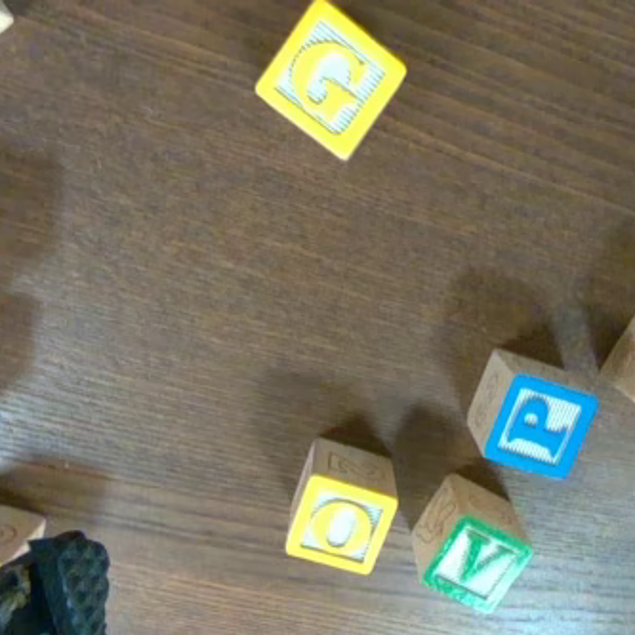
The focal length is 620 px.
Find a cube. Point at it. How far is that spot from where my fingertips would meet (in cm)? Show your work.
Where the fingertips would meet: at (404, 564), depth ≈ 9.5 cm
Cube: at (330, 79), depth ≈ 16.8 cm
Ahead = object depth - fingertip depth = 16.8 - 9.5 = 7.3 cm
Right of the fingertips ≈ -2.1 cm
Down from the fingertips ≈ -10.6 cm
Straight-line distance = sqrt(ahead^2 + right^2 + down^2) = sqrt(7.3^2 + (-2.1)^2 + (-10.6)^2) = 13.0 cm
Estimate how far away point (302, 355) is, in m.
0.219
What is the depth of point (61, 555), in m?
0.080
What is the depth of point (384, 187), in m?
0.207
